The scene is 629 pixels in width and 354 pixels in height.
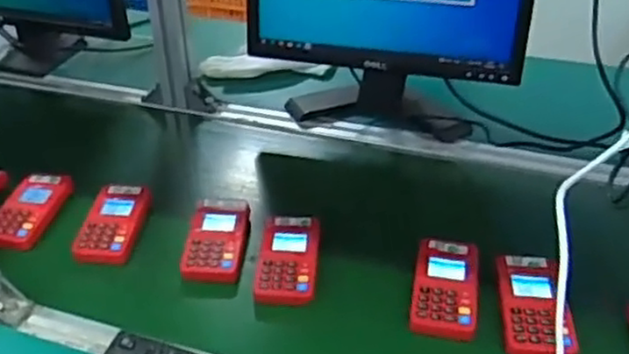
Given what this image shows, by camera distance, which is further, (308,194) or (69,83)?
(69,83)

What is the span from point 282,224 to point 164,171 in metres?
0.355

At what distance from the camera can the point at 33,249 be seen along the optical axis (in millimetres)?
785

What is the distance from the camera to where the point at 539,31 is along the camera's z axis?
0.867 m

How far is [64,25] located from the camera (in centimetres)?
112.3

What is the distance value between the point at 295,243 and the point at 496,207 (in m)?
0.271

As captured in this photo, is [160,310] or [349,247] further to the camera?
[349,247]

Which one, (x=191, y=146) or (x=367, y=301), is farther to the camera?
(x=191, y=146)

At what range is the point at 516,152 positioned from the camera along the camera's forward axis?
0.874 meters

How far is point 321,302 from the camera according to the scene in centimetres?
85.0

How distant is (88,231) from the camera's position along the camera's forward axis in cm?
78.1

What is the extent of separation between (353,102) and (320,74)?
0.120 metres

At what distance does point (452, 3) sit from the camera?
2.926 feet

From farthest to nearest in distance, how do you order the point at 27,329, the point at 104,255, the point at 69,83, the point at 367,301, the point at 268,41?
the point at 69,83, the point at 268,41, the point at 367,301, the point at 104,255, the point at 27,329

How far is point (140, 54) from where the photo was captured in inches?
47.93

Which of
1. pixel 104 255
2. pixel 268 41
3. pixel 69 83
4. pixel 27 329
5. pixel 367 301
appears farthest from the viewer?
pixel 69 83

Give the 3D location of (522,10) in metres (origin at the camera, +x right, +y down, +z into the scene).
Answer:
(0.252, -0.202, 0.865)

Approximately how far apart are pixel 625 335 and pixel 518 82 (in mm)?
353

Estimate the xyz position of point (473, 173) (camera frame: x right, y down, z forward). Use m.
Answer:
(0.197, -0.005, 0.887)

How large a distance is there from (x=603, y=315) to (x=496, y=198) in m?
0.232

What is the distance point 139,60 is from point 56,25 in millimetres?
152

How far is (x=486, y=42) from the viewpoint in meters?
0.894

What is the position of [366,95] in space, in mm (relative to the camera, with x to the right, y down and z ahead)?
(74, -117, 1015)
